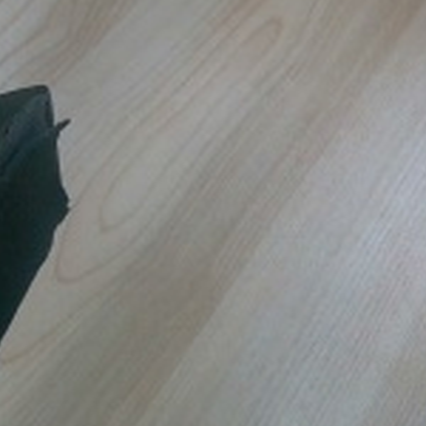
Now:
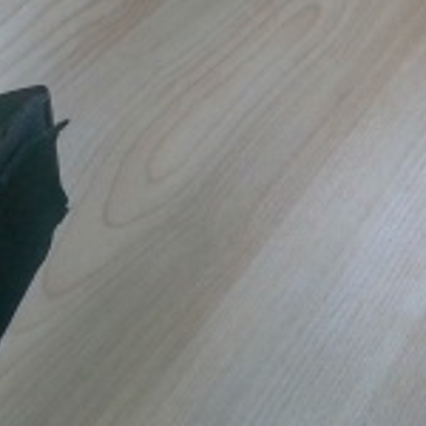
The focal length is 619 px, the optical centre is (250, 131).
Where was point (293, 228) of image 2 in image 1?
[260, 267]
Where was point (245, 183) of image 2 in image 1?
[206, 222]
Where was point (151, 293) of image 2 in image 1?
[110, 350]
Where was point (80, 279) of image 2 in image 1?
[33, 341]
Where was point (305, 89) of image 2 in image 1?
[268, 114]
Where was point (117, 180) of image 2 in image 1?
[69, 230]
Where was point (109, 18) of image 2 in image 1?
[52, 51]
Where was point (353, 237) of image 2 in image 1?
[324, 272]
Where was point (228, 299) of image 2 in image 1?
[192, 350]
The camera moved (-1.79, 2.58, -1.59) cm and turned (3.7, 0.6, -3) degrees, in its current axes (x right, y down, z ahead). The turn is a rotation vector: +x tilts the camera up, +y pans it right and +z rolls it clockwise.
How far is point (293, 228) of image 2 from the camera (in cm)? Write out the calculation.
Match in image 1: (260, 267)
Lens distortion: small
Without the rotation = (260, 267) rotated by (-3.7, -0.6, 3) degrees = (245, 310)
Parallax in y = 310 - 228 = 82 px
Pixels from centre = 310 - 131 = 179 px
Depth = (focal length * move down - pixels from centre * move ahead) / parallax = (619 * 2.58 - 179 * (-1.59)) / 82 = (1597.02 - (-284.61)) / 82 = 1881.63 / 82 = 22.9 cm
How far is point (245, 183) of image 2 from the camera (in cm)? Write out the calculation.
Match in image 1: (206, 222)
Lens distortion: small
Without the rotation = (206, 222) rotated by (-3.7, -0.6, 3) degrees = (193, 261)
Parallax in y = 261 - 183 = 78 px
Pixels from centre = 261 - 131 = 130 px
Depth = (focal length * move down - pixels from centre * move ahead) / parallax = (619 * 2.58 - 130 * (-1.59)) / 78 = (1597.02 - (-206.7)) / 78 = 1803.72 / 78 = 23.1 cm
